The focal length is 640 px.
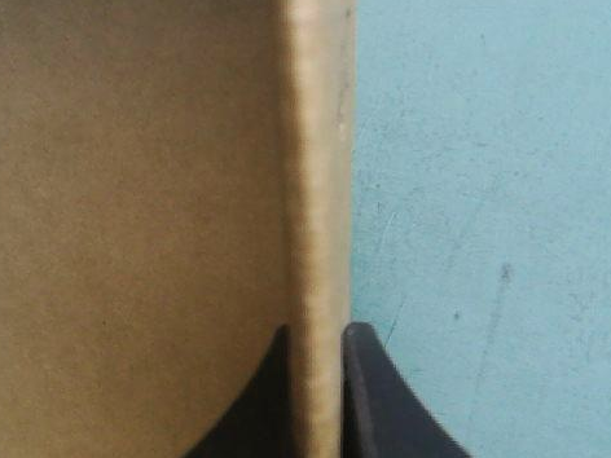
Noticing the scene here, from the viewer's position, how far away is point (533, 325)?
36.1 centimetres

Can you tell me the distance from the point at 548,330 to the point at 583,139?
0.379 feet

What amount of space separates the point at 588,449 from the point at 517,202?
0.14 m

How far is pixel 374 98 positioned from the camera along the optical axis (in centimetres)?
38.5

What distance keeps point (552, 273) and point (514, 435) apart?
92mm

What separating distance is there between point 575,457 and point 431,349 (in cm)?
9.3

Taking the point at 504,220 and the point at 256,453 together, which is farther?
the point at 504,220

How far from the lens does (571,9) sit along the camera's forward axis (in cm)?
39.0

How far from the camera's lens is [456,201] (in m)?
0.37

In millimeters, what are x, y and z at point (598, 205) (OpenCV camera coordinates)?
(170, -14, 371)

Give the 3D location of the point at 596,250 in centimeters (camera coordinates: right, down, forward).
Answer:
(16.7, 1.2, 36.6)

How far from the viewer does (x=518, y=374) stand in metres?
0.36

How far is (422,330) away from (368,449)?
0.29 metres

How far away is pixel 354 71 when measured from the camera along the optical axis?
15.25 inches

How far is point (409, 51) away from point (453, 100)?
0.135ft

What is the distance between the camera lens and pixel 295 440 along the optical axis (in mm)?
82

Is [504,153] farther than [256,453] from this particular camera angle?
Yes

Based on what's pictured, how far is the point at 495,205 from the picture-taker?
0.37 metres

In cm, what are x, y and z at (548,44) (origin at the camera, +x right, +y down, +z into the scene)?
(14.9, -11.3, 38.7)

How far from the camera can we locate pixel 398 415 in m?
0.09

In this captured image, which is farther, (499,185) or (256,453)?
(499,185)
